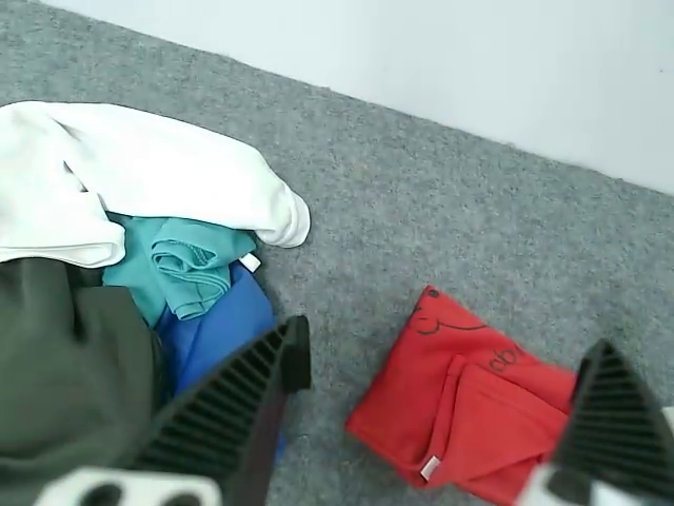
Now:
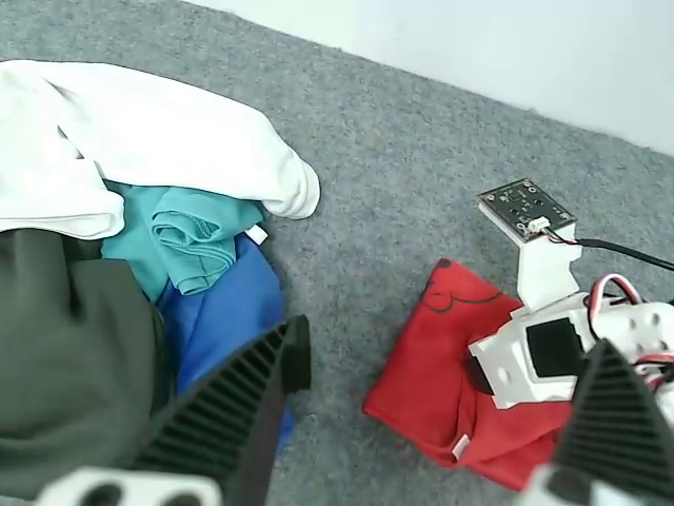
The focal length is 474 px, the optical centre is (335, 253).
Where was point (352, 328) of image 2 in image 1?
[342, 351]
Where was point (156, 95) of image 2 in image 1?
[156, 133]
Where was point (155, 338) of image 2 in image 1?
[153, 361]
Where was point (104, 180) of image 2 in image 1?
[107, 212]
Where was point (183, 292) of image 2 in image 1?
[180, 317]
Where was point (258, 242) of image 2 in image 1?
[252, 270]
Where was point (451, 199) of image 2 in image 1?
[435, 228]
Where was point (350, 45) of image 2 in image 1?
[336, 85]
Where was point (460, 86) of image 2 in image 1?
[442, 123]
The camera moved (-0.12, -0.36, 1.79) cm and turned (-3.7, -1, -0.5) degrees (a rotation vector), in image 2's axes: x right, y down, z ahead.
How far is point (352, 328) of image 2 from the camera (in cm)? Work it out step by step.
Match in image 1: (342, 351)
Lens distortion: small
Without the rotation = (342, 351) rotated by (3.7, 1, 0.5) degrees = (349, 320)
Disparity in y = 320 - 328 = -8 px, too small to triangulate
Depth ~ 35.3 cm
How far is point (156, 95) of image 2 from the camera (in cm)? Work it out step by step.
Match in image 1: (156, 133)
Lens distortion: small
Without the rotation = (156, 133) rotated by (3.7, 1, 0.5) degrees = (163, 99)
Disparity in x = 163 - 156 = 7 px, too small to triangulate
Depth ~ 30.9 cm
